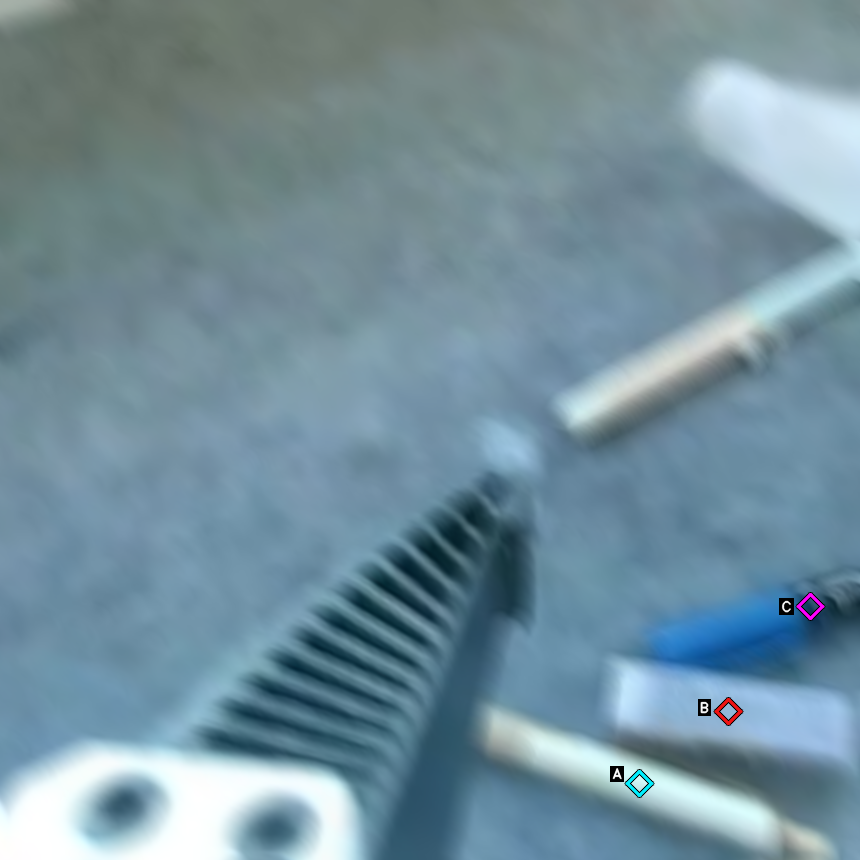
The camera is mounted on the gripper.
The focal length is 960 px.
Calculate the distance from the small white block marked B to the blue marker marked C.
3.9 centimetres
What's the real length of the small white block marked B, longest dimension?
5.8 centimetres
